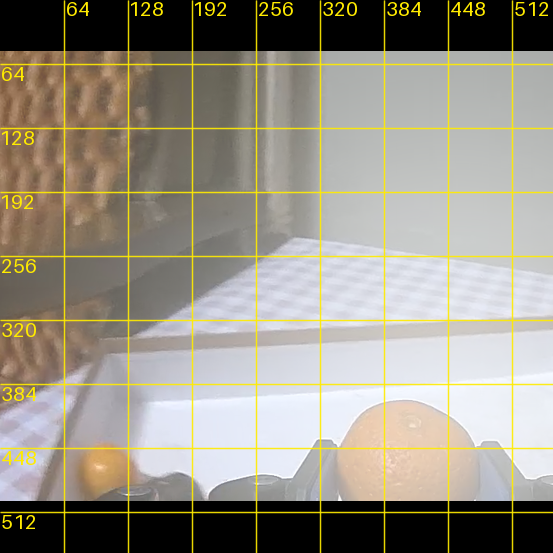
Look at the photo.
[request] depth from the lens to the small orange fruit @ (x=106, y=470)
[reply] Close to 27.0 cm.
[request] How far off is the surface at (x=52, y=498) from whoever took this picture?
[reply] I'd estimate 23.4 cm.
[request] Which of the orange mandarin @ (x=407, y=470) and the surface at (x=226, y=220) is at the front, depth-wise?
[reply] The orange mandarin @ (x=407, y=470) is nearer the lens.
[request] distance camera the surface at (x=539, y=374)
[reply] 38.0 cm, roughly.
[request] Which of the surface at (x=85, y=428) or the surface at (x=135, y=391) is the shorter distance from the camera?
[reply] The surface at (x=85, y=428) is closest.
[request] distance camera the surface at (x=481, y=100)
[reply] About 62.3 cm from the camera.
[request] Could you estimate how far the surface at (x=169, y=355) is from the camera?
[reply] Maybe 36.7 cm.
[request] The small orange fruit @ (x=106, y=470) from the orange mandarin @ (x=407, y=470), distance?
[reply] 19.1 cm
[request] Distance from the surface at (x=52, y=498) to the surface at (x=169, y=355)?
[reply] ~14.5 cm
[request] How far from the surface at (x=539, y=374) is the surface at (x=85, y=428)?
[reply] Around 30.2 cm.
